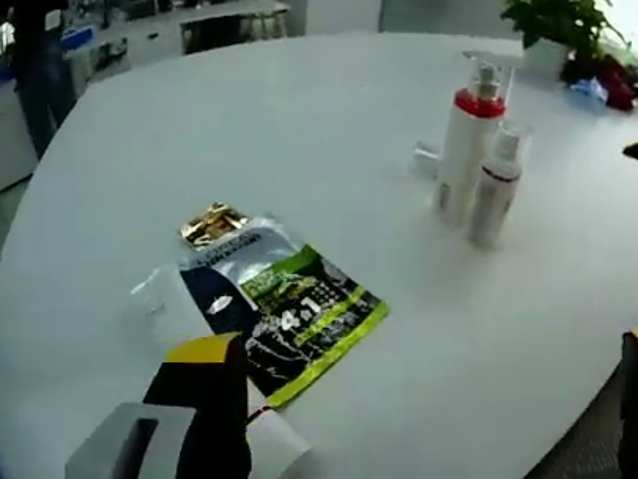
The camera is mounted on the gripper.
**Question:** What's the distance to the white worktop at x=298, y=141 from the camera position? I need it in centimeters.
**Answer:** about 44.6 centimeters

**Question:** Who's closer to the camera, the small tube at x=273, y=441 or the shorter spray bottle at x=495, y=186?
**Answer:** the small tube

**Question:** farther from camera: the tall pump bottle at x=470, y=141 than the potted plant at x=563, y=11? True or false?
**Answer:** false

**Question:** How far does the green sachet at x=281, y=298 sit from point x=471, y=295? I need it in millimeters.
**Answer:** about 153 millimeters

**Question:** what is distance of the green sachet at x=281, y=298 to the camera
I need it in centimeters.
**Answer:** about 26.0 centimeters

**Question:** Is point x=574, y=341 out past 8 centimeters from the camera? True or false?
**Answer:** true

